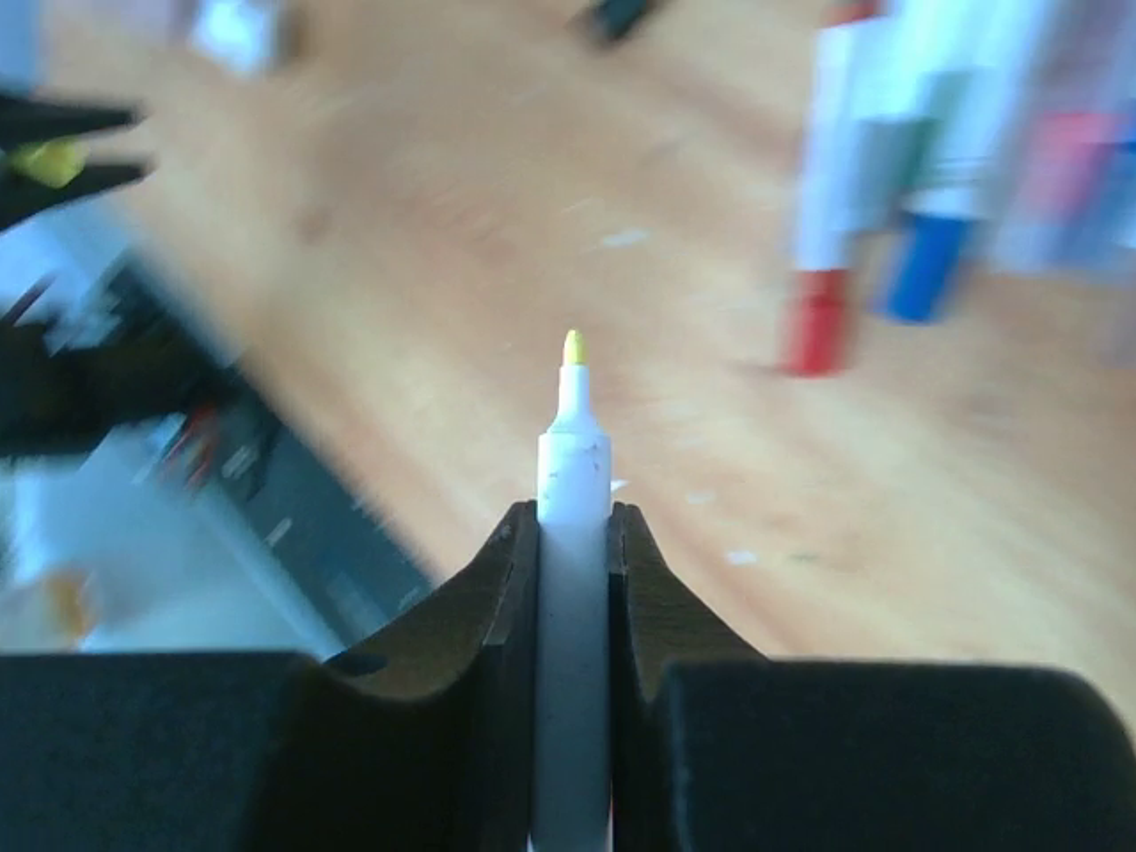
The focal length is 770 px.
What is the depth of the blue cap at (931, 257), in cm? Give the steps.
Physical size ≈ 3.1 cm
Opposite edges: (911, 322), (944, 217)
Size in the image = sqrt((944 - 911)^2 + (322 - 217)^2) = 110 px
Depth = focal length * physical size / size in the image = 770 * 3.1 / 110 = 21.7 cm
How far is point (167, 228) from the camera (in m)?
0.468
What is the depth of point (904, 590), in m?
0.247
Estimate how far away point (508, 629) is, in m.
0.086
